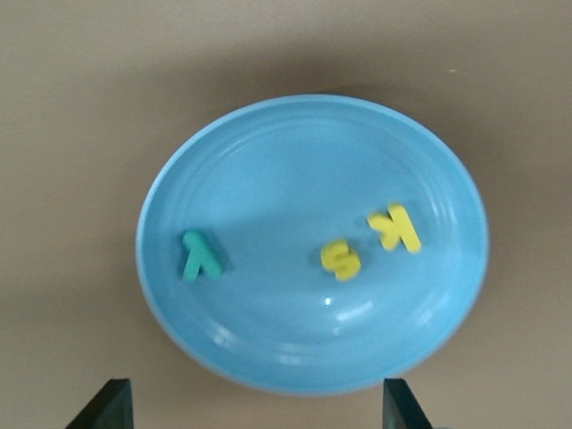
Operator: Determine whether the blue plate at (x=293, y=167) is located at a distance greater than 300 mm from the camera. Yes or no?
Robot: no
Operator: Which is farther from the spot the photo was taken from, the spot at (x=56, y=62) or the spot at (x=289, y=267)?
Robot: The spot at (x=289, y=267), by depth.
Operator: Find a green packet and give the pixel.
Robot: I can't tell, because I don't see any green packet.
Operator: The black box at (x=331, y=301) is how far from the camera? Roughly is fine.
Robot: I don't see any black box in this image.
